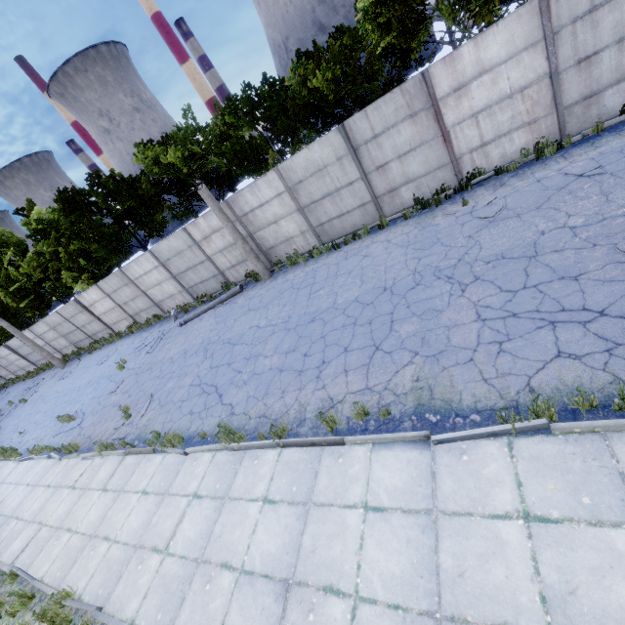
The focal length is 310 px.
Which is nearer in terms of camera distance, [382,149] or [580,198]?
[580,198]

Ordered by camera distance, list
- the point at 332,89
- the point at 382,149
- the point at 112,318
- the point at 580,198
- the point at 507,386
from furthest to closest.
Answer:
the point at 112,318
the point at 332,89
the point at 382,149
the point at 580,198
the point at 507,386

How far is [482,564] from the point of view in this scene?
3445mm

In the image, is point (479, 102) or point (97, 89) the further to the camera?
point (97, 89)

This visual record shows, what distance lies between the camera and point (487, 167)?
10.4 meters

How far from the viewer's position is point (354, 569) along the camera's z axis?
13.3 ft

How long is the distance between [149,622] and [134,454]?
4.99m

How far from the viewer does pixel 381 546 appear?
4.09m

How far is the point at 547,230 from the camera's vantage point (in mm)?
6891

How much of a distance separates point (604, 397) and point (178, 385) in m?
11.2

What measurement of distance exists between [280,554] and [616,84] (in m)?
13.6

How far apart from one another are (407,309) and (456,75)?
7.35m

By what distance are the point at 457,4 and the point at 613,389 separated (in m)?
11.6

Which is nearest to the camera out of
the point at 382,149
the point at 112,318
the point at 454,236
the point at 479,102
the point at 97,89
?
the point at 454,236

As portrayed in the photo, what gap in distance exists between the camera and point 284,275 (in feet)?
44.9

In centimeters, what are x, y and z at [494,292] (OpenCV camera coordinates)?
(371, -41, 636)

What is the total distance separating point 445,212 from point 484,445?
778cm

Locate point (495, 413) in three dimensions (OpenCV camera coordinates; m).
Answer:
(2.68, 1.48, 4.57)

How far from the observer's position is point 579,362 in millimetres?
4480

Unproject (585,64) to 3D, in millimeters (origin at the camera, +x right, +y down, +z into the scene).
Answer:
(7267, -6591, 8320)

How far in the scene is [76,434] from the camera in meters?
12.9

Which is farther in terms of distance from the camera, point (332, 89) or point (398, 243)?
point (332, 89)

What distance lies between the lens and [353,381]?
6629 millimetres
